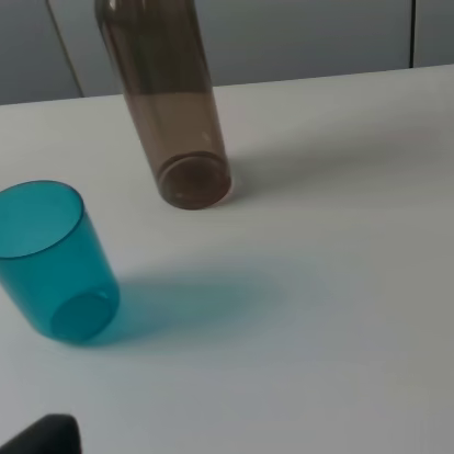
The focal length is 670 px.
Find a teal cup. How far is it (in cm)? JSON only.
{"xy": [45, 262], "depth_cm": 39.5}
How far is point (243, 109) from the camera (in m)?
0.610
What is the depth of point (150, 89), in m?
0.456
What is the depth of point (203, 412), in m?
0.415
